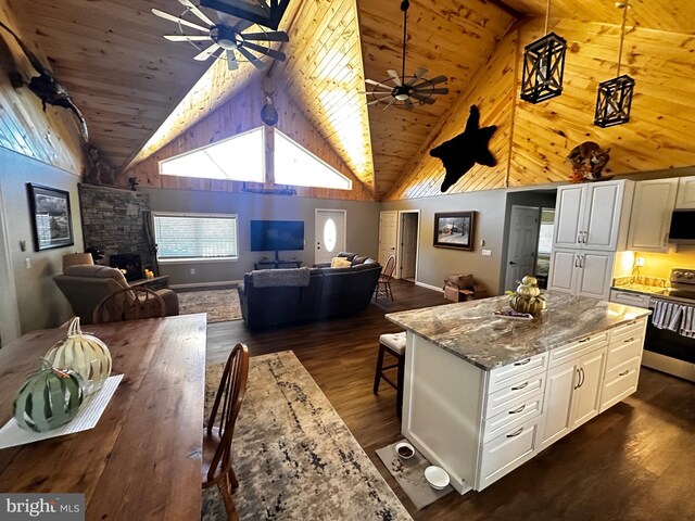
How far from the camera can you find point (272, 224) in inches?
291

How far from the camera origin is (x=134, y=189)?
585 centimetres

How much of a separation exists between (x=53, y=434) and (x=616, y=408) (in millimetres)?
3839

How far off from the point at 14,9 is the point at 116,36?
35.3 inches

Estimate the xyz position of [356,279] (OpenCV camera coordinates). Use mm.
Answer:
(149, 308, 4523)

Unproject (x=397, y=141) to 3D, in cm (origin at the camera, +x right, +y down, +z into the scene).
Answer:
(116, -274, 645)

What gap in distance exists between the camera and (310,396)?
255 cm

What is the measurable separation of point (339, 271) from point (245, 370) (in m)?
3.21

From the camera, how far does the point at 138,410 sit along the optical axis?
3.59ft

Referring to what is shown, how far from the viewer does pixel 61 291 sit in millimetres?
3551

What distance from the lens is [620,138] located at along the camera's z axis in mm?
3691

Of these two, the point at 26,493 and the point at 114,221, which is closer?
the point at 26,493

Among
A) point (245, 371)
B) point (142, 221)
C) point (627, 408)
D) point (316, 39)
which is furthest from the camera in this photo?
point (142, 221)

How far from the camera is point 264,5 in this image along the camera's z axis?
1162 millimetres

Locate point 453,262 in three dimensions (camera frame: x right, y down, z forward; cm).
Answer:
(246, 4, 650)

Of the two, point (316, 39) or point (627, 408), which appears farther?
point (316, 39)

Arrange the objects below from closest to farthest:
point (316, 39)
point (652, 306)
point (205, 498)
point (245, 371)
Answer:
point (245, 371), point (205, 498), point (652, 306), point (316, 39)

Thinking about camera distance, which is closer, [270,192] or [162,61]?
[162,61]

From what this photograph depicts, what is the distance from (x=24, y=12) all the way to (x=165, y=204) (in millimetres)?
3672

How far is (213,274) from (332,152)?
4556mm

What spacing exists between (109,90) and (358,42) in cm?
367

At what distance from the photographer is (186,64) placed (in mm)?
3713

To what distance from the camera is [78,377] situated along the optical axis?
3.33 feet
